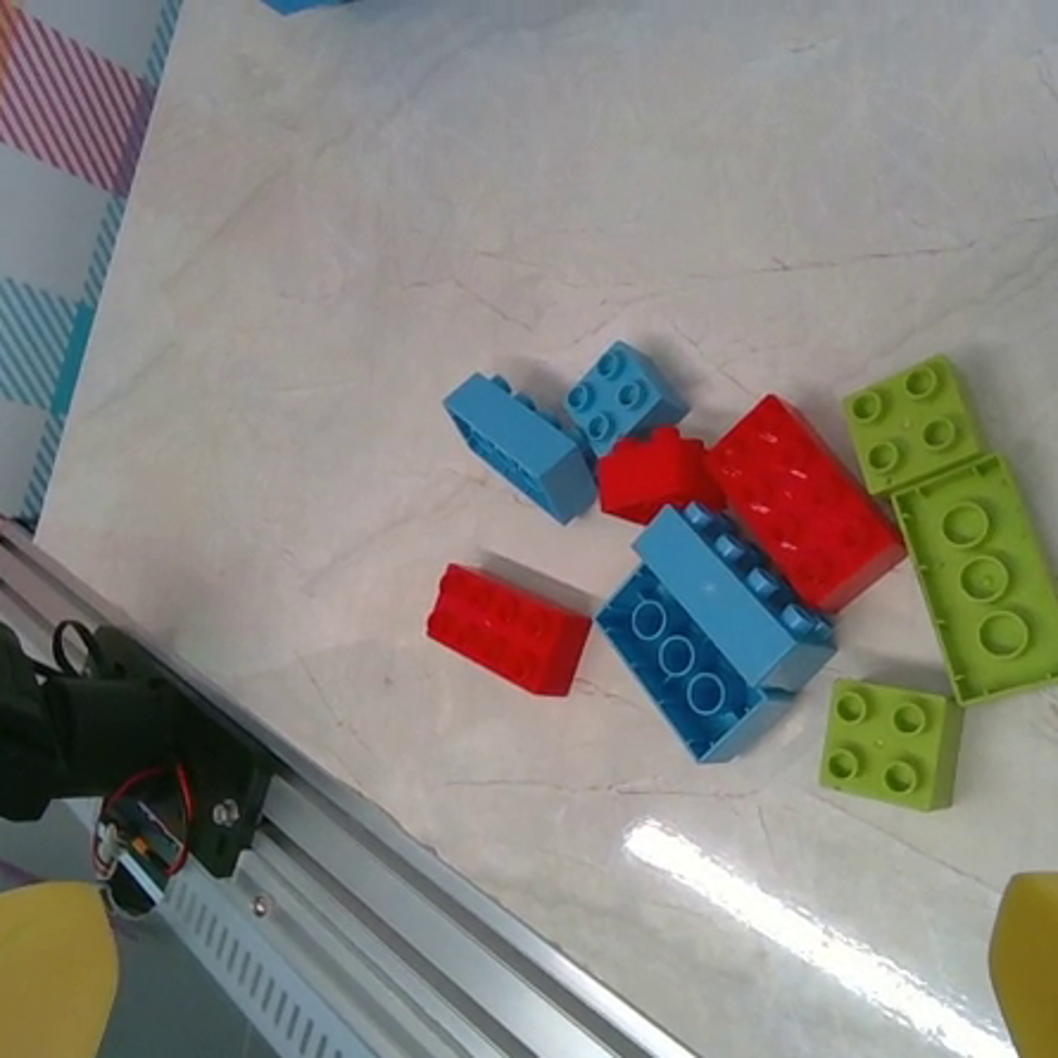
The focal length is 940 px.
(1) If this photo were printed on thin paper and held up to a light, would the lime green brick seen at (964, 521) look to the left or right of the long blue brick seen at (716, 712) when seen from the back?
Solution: Left
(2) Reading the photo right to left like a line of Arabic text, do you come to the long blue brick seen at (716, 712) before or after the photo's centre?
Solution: Before
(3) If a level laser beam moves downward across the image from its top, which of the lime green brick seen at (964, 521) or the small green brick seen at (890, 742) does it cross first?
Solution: The lime green brick
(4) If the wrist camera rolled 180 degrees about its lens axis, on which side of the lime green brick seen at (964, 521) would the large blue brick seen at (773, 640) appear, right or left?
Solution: Right
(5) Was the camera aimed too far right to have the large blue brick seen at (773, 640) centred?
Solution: No
